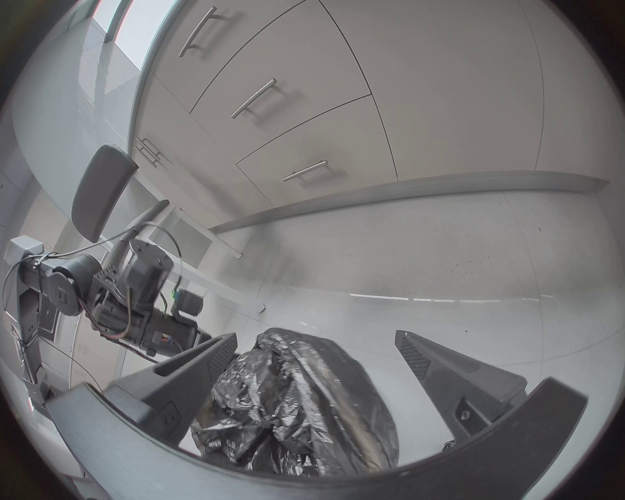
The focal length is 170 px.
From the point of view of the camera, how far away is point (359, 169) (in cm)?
40.8

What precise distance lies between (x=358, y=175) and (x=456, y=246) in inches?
12.32

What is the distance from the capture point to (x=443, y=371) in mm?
48

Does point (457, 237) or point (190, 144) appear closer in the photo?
point (457, 237)

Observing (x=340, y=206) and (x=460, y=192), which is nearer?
(x=460, y=192)

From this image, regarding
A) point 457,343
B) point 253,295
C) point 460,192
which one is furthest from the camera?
point 253,295

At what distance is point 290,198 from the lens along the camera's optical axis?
0.58 m

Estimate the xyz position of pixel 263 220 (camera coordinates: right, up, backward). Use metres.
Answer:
(-0.269, 0.162, -0.879)

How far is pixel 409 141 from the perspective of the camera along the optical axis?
11.68 inches

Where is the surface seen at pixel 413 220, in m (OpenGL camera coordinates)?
(0.288, 0.087, -0.439)

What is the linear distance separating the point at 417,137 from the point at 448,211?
0.23 m

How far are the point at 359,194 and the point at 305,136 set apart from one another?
0.26 m

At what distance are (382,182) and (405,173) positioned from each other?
6.4cm

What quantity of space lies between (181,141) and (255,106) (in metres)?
0.36

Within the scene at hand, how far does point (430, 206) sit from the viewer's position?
0.43 m

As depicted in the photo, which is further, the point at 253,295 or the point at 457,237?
the point at 253,295

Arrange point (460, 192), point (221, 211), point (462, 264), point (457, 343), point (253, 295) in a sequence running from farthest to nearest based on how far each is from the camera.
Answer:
point (221, 211)
point (253, 295)
point (460, 192)
point (462, 264)
point (457, 343)

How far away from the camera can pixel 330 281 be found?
0.47m

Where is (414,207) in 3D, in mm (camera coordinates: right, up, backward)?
(309, 132, -459)

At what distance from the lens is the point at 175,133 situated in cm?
41.1

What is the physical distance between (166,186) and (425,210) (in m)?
1.20

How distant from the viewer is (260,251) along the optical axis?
29.40 inches

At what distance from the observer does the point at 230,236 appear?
1.04m
